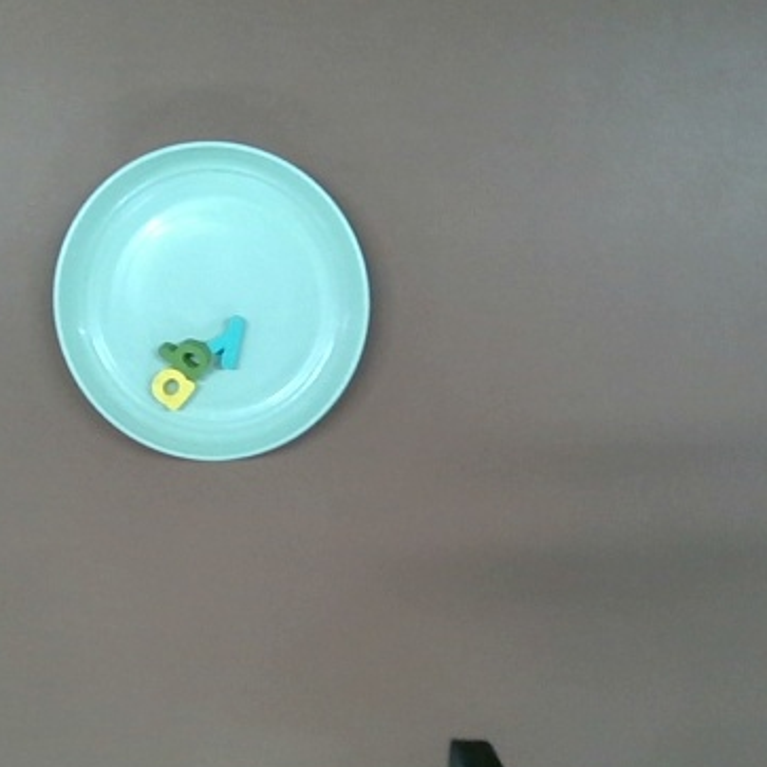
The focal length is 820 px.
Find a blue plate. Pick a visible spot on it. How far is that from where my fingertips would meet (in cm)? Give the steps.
Where the fingertips would meet: at (215, 757), depth: about 16.4 cm
Blue plate: at (201, 235), depth: about 52.2 cm
Forward = object depth - fingertip depth = 52.2 - 16.4 = 35.8 cm
Right of the fingertips: about -3.2 cm
Down from the fingertips: about -20.3 cm
Straight-line distance = sqrt(forward^2 + right^2 + down^2) = sqrt(35.8^2 + (-3.2)^2 + (-20.3)^2) = 41.3 cm
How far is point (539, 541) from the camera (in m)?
0.571
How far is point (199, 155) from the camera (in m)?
0.495
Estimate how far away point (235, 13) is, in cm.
49.6
